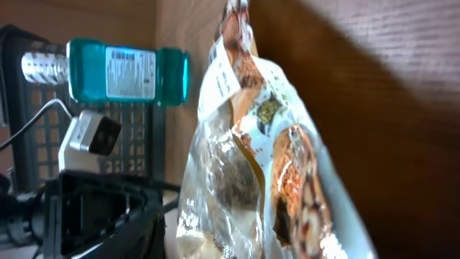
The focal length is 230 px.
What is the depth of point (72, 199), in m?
0.179
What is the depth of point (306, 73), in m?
0.090
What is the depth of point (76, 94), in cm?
26.0
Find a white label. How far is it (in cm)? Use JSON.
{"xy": [130, 63], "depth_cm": 26.9}
